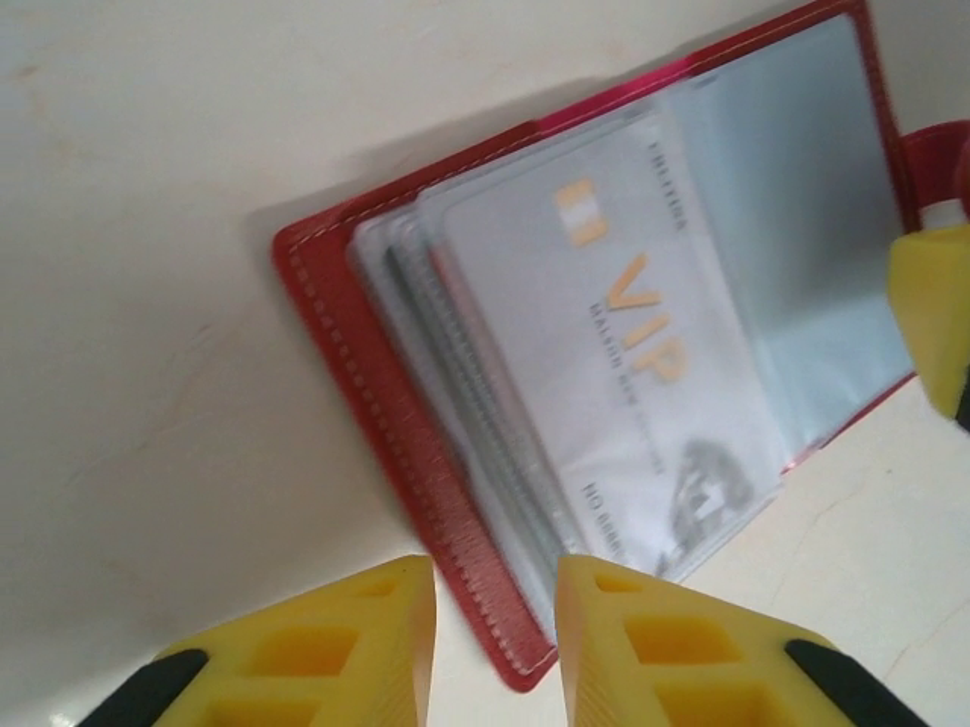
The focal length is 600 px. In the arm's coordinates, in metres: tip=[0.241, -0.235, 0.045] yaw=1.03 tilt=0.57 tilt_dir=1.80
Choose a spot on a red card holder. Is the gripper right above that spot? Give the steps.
Red card holder: at (379, 439)
Going straight down, the gripper lands at: (435, 528)
Gap right in the image ≈ -0.011 m
Gap up in the image ≈ 0.019 m
Image right, in the arm's axes = (cos(yaw), sin(yaw)) = (cos(1.03), sin(1.03)) = (0.515, 0.857)
Image up, in the arm's axes = (-sin(yaw), cos(yaw)) = (-0.857, 0.515)
Move = gap right * image right + gap up * image up = -0.011 * (0.515, 0.857) + 0.019 * (-0.857, 0.515) = (-0.022, 0.000) m
New position = tip + move = (0.241, -0.235) + (-0.022, 0.000) = (0.219, -0.235) m
Length of the move = sqrt((-0.022)^2 + 0.000^2) = 0.022 m
Lined up (within 0.02 m)? 0.022 >= 0.02, so no
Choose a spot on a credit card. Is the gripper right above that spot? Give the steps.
Credit card: at (635, 349)
Going straight down, the gripper lands at: (435, 528)
Gap right in the image ≈ 0.042 m
Gap up in the image ≈ 0.036 m
Image right, in the arm's axes = (cos(yaw), sin(yaw)) = (cos(1.03), sin(1.03)) = (0.515, 0.857)
Image up, in the arm's axes = (-sin(yaw), cos(yaw)) = (-0.857, 0.515)
Move = gap right * image right + gap up * image up = 0.042 * (0.515, 0.857) + 0.036 * (-0.857, 0.515) = (-0.009, 0.055) m
New position = tip + move = (0.241, -0.235) + (-0.009, 0.055) = (0.232, -0.180) m
Length of the move = sqrt((-0.009)^2 + 0.055^2) = 0.056 m
Lined up (within 0.02 m)? 0.056 >= 0.02, so no
